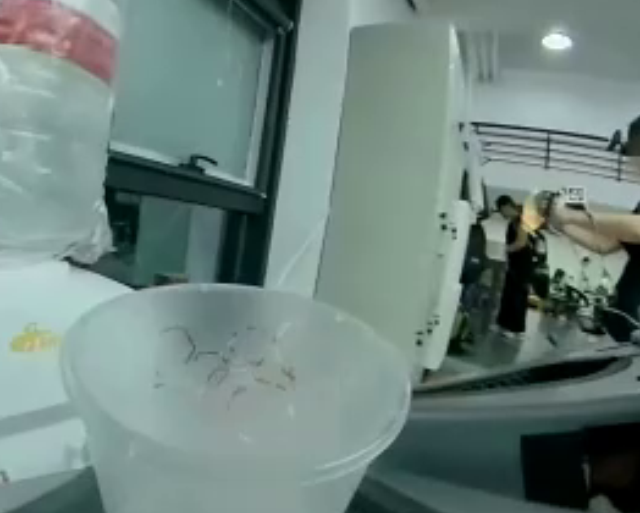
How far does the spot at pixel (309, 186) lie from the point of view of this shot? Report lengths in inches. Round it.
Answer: 60
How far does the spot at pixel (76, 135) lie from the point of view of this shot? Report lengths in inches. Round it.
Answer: 12
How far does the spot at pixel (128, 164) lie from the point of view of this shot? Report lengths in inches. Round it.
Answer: 37
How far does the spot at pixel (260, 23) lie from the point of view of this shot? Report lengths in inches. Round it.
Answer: 56
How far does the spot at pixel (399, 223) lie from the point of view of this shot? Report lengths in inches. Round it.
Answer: 55
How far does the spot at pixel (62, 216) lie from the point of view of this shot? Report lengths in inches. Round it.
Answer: 13
